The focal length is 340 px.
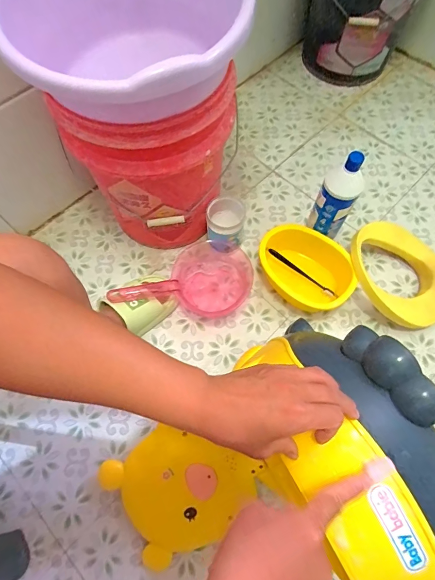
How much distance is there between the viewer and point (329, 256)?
29.56 inches

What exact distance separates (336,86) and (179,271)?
801 mm

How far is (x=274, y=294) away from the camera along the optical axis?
78.8cm

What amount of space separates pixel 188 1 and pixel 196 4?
18 millimetres

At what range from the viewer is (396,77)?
1.087 m

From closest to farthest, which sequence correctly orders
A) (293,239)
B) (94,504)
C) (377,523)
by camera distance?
(377,523) < (94,504) < (293,239)

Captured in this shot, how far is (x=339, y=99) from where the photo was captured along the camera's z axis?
3.428ft

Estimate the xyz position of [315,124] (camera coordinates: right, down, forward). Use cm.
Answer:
(28.9, -48.8, 99.4)

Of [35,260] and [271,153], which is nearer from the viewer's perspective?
[35,260]

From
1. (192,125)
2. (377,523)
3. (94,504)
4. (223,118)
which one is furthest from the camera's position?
(94,504)

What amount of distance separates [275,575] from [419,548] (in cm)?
17.6

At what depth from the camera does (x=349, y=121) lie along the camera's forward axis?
1.005 metres

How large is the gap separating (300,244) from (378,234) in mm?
171

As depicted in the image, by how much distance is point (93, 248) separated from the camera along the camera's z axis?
2.735ft

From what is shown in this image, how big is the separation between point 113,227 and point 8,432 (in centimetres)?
50.0

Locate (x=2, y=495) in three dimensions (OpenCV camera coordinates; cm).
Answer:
(-40.1, 38.2, 62.9)

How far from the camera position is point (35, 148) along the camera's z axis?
2.406 feet

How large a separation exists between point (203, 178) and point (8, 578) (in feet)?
2.474

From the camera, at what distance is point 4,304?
8.72 inches

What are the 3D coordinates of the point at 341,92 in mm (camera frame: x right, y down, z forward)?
(386, -615, 1052)

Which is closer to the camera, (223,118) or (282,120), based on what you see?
(223,118)

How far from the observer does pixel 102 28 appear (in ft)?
2.012

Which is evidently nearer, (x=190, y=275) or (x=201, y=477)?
(x=201, y=477)
